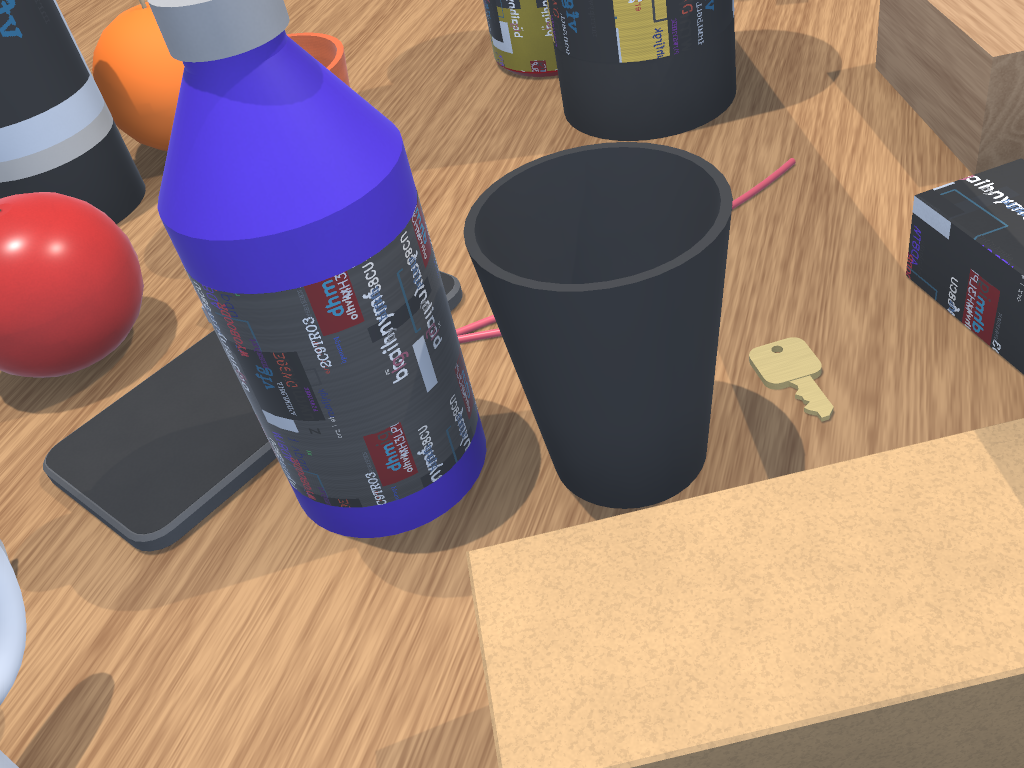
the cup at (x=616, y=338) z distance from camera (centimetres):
25
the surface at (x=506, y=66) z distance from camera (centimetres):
55
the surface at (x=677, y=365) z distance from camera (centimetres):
26
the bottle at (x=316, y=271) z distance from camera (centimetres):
25
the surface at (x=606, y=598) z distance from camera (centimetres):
20
